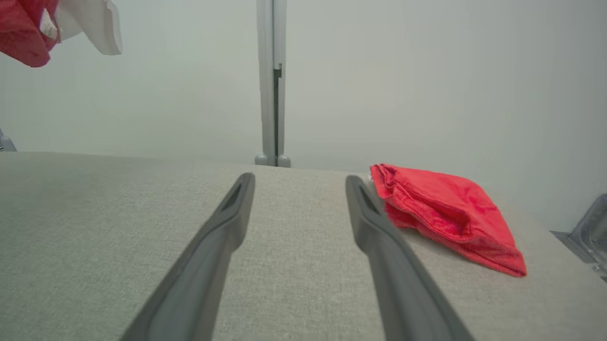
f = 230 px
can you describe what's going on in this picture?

a gripper with two fingers is pointed across a pale, speckled surface with a folded piece of fabric lying on the right. more fabric, part red and part white, pokes in at the top left corner. behind it all is a plain light wall with a metal post in the middle.

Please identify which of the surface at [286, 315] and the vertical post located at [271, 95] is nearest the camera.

surface at [286, 315]

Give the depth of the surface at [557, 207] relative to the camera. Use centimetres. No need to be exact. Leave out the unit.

67

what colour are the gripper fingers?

the gripper fingers are grey.

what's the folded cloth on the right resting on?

on the flat speckled surface

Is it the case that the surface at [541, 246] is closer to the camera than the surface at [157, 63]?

yep

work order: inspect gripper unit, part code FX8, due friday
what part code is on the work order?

the part code is FX8.

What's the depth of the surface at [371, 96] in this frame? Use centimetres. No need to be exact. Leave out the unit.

58

